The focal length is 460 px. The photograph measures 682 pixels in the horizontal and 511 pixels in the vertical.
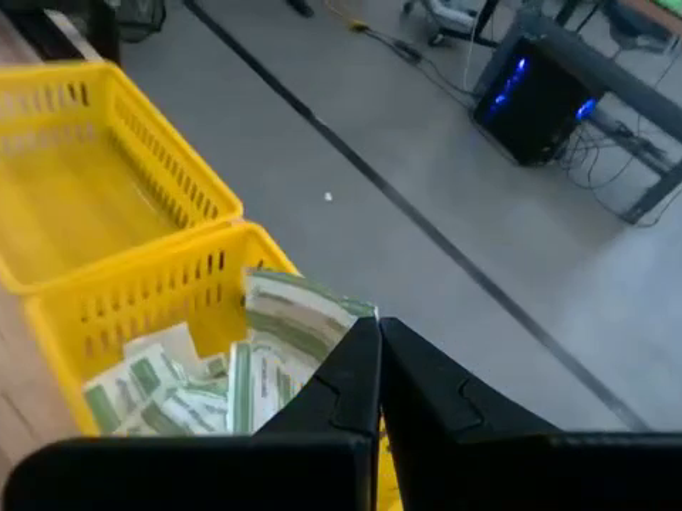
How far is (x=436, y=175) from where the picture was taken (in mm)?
2108

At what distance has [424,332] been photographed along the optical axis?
1.48 meters

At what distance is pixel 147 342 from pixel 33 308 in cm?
6.4

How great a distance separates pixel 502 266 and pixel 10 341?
1.82 metres

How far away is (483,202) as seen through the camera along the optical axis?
2.11 metres

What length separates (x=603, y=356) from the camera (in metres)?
1.71

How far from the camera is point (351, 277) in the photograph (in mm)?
1521

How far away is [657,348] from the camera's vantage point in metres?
1.86

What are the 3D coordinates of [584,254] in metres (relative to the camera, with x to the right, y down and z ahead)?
(1.128, -0.003, 2.126)

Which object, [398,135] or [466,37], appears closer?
[398,135]

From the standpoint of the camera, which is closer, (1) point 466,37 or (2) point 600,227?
(2) point 600,227

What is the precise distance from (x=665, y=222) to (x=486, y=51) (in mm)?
1605

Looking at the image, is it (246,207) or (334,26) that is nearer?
(246,207)

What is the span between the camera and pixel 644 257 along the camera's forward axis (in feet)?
7.55

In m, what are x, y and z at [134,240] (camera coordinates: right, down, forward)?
(-0.126, -0.009, 0.278)

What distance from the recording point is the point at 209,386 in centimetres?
20.5

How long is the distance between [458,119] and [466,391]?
268.0 cm
